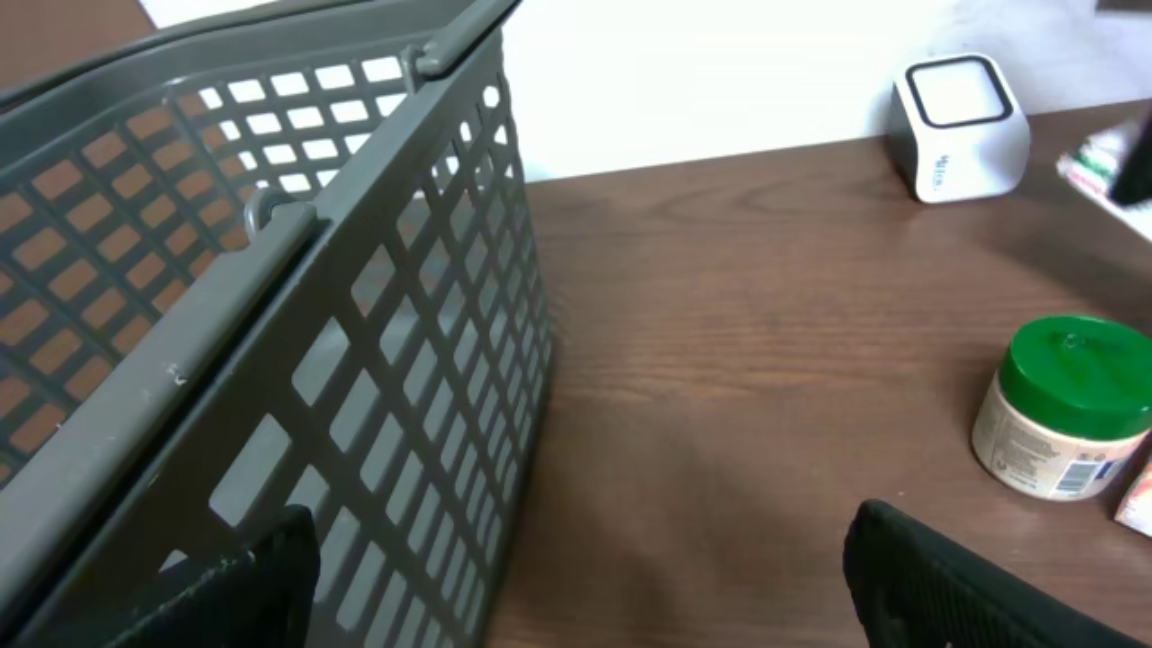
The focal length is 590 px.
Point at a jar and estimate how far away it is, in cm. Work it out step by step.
Position in the image: (1062, 425)
Endpoints: (1031, 496), (1107, 321)
Size in pixels = √((1107 - 1031)² + (496 - 321)²) = 191 px
Real size ≈ 10.1 cm
Depth = focal length × real size / size in pixels = 590 × 10.1 / 191 = 31.2 cm
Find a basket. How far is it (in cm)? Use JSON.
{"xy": [274, 348], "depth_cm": 13.1}
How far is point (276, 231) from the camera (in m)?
0.131
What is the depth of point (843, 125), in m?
0.611
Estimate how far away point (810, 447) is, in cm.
37.4
